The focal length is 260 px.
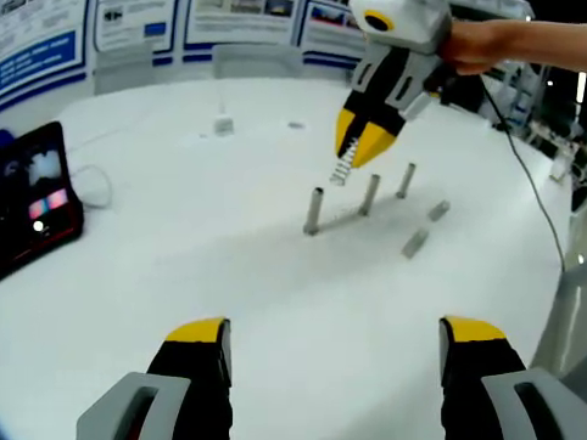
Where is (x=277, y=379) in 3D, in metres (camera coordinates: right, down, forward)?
(-0.016, 0.121, 0.168)

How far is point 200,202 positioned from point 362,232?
0.205 metres

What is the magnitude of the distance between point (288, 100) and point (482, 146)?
0.717 meters

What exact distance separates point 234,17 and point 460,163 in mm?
1983

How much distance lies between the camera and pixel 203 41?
158.2 cm

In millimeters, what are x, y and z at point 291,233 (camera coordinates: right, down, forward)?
(-2, 16, 292)

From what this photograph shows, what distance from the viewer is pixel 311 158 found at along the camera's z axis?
43.7 centimetres

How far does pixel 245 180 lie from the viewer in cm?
36.3

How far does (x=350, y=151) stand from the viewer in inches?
9.36

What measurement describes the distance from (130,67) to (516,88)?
3.807 meters

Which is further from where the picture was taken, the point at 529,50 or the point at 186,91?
the point at 186,91

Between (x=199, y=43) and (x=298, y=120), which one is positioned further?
(x=199, y=43)

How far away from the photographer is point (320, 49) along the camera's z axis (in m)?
2.047

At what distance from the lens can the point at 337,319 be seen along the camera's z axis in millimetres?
215

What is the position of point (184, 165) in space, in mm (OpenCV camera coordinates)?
(-173, -81, 375)

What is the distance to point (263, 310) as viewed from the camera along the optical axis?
215 mm

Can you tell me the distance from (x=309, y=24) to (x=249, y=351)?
2.475 meters

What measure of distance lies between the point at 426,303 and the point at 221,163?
1.131 feet

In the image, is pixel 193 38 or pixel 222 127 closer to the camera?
pixel 222 127

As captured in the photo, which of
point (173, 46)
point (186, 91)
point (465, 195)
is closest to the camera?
point (465, 195)

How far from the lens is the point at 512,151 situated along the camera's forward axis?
807 millimetres

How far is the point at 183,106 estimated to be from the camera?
60.0 cm

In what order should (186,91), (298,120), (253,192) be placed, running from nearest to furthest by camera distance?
(253,192) < (298,120) < (186,91)
